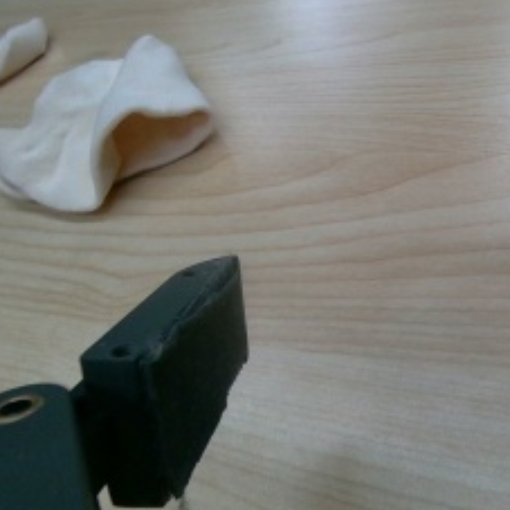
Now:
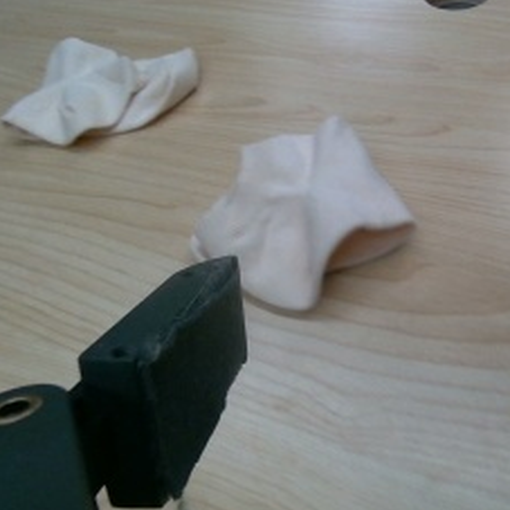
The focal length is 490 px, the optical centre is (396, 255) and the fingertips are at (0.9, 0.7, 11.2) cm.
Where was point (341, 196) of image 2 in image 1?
[129, 94]
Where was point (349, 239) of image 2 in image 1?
[124, 125]
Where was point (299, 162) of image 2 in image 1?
[104, 80]
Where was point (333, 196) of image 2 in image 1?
[121, 95]
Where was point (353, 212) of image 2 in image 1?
[136, 103]
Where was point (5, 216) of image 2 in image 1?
out of view
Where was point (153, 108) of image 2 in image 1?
out of view
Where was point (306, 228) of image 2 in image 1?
[98, 132]
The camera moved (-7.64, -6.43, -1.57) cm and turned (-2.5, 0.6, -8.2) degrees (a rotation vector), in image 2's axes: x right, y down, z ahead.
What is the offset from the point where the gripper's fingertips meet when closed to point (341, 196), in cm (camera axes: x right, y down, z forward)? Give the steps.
Match in image 1: (129, 94)
Lens distortion: small
Corrected for the turn = (129, 94) rotated by (2.5, -0.6, 8.2) degrees = (146, 31)
Disparity in x = 146 - 341 = -195 px
Pixels from centre = 146 - 396 = -250 px
Depth = (focal length * move right - pixels from centre * move ahead) / disparity = (490 * (-7.64) - (-250) * (-1.57)) / (-195) = (-3743.6 - 392.5) / (-195) = -4136.1 / (-195) = 21.2 cm
Right of the camera = (x - centre x) * depth / focal length = (341 - 396) * 21.2 / 490 = -2.4 cm
Down from the camera = (y - centre y) * depth / focal length = (196 - 255) * 21.2 / 490 = -2.6 cm
Offset = (right, down, depth) - fingertips = (-2.4, -2.6, 21.2) - (0.9, 0.7, 11.2) = (-3.3, -3.3, 10.0) cm
Is that point where the fingertips would close? no
